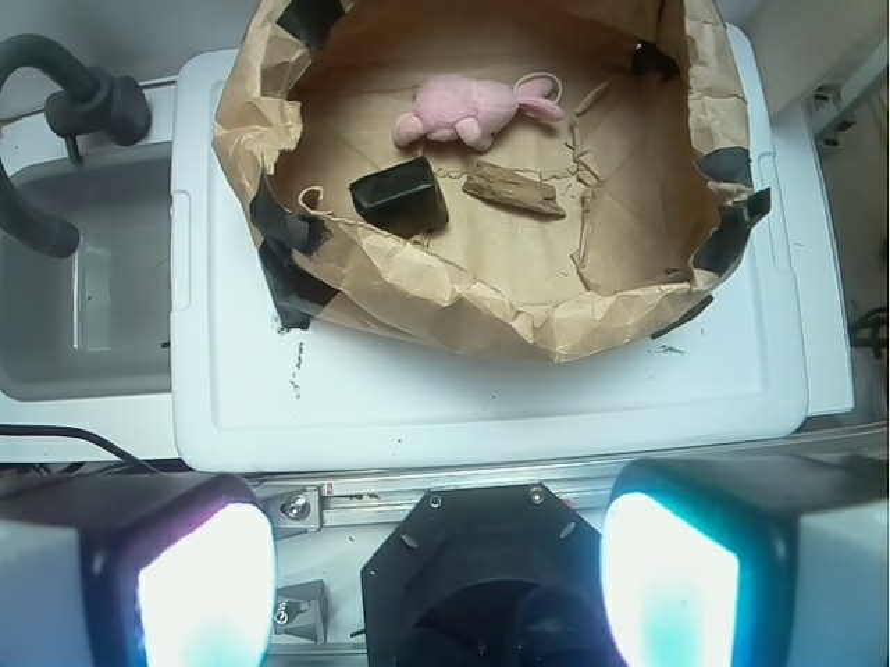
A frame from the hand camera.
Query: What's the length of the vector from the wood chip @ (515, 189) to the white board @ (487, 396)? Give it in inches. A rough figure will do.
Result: 5 inches
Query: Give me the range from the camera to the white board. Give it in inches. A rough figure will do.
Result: 11 inches
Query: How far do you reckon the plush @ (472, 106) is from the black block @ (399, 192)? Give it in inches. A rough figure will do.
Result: 3 inches
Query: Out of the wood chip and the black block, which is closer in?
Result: the black block
